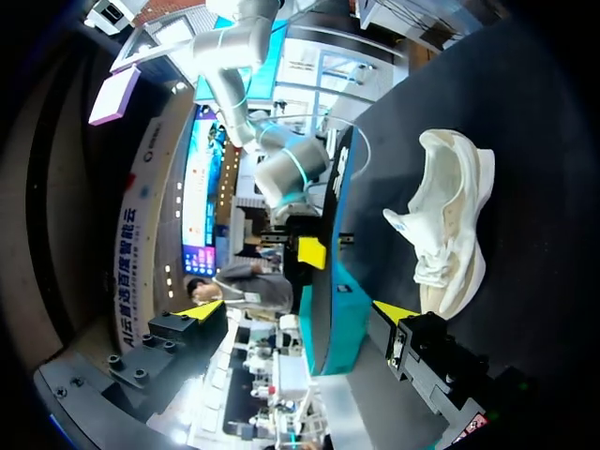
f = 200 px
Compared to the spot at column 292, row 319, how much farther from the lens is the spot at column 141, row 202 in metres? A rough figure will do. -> 1.0 m.
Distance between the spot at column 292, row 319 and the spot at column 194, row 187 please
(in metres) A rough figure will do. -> 5.5 m.
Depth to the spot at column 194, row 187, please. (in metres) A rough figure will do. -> 6.1 m.
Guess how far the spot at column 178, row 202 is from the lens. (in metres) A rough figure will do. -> 6.0 m.
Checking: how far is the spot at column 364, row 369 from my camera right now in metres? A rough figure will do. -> 0.5 m.
